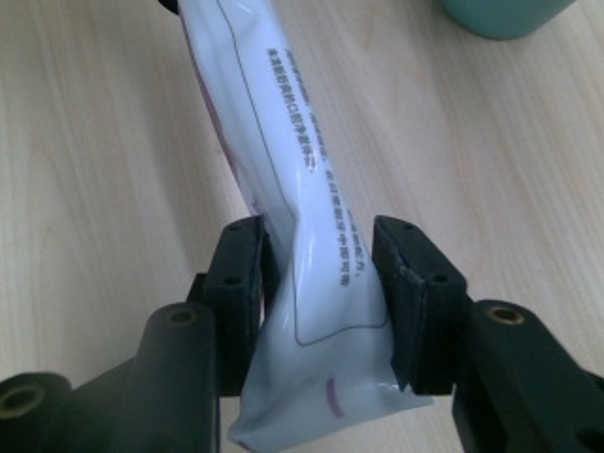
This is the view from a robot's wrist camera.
Point (550, 46) sits 231 millimetres from the camera.
The tube at (268, 121) has a depth from the camera of 82 millimetres.
The actual distance between point (19, 408) and the tube at (268, 121) is close to 62 millimetres.
Measured point to point, point (414, 370) and point (282, 329) are 25 millimetres apart.
